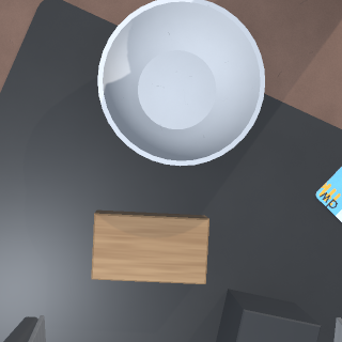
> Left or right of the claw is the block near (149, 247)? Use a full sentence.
To grasp the block near (149, 247), the jaws have to slide left.
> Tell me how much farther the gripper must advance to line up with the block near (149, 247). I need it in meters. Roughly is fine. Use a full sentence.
The block near (149, 247) lies ahead of the gripper tips, along the gripper axis, by 0.18 meters.
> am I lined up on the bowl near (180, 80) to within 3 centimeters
No.
